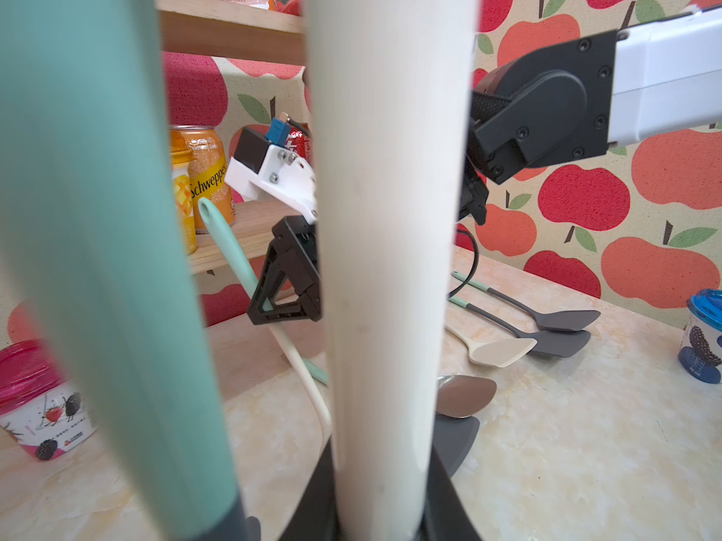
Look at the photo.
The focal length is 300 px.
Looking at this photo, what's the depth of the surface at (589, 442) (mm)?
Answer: 362 millimetres
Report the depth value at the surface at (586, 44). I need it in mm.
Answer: 150 millimetres
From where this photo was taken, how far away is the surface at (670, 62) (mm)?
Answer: 140 millimetres
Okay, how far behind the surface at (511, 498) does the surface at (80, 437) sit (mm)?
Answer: 76 millimetres
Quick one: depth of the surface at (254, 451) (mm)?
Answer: 375 millimetres
